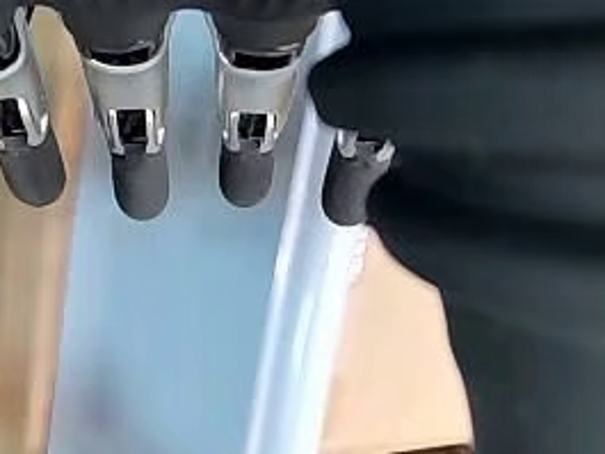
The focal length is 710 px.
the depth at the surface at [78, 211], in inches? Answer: approximately 17.4 inches
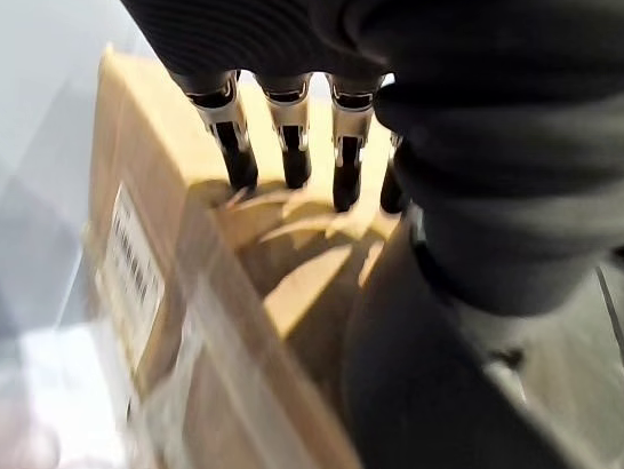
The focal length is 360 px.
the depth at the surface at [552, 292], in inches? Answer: approximately 2.7 inches
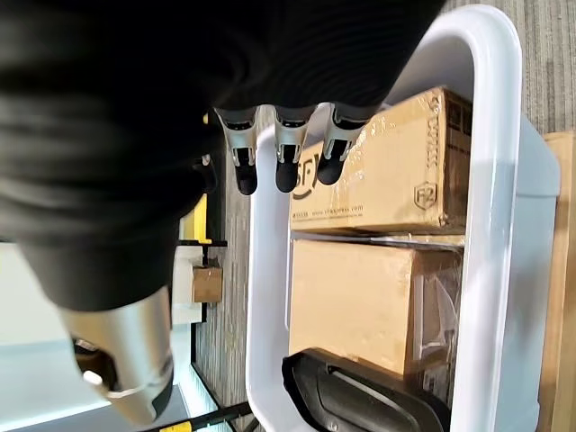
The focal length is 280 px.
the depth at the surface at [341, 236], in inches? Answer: approximately 15.9 inches
